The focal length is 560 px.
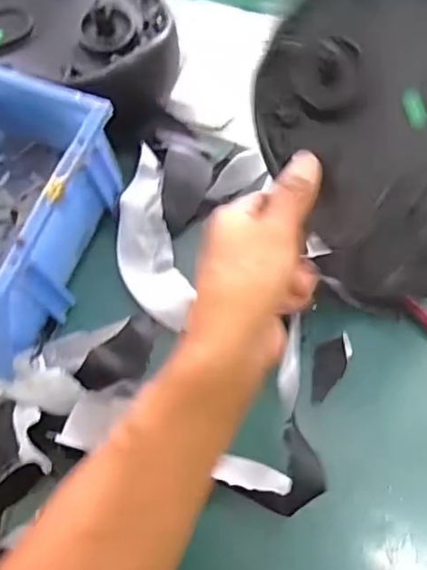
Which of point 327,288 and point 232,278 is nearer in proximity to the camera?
point 232,278

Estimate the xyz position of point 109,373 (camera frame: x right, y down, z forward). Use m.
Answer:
(-0.066, 0.060, 0.381)

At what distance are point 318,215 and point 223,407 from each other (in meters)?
0.123

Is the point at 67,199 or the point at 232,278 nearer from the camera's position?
the point at 232,278

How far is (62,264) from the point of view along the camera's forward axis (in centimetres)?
39.7

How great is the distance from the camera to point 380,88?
0.310 m

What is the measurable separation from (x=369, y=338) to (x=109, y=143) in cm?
22.4

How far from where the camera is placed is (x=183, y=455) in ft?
0.882

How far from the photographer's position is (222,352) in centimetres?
26.6

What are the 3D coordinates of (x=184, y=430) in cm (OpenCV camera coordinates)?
(-1.2, 7.0, 26.7)

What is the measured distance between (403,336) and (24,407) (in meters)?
0.259

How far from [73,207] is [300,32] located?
179 millimetres

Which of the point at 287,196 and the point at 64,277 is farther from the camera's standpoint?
the point at 64,277

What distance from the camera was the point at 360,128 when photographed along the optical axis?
1.043 ft

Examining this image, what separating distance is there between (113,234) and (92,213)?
0.020 meters

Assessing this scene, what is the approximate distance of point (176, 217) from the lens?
421 millimetres

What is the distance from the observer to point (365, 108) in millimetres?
318

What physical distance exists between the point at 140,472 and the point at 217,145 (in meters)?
0.275

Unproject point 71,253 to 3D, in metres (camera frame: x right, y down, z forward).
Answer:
(-0.093, -0.019, 0.410)

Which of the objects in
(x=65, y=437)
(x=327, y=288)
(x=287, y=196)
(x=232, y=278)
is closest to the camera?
(x=232, y=278)

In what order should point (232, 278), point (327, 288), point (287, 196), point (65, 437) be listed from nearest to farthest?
point (232, 278)
point (287, 196)
point (65, 437)
point (327, 288)

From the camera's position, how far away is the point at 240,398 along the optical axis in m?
0.279

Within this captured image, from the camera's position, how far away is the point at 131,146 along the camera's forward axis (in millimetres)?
450
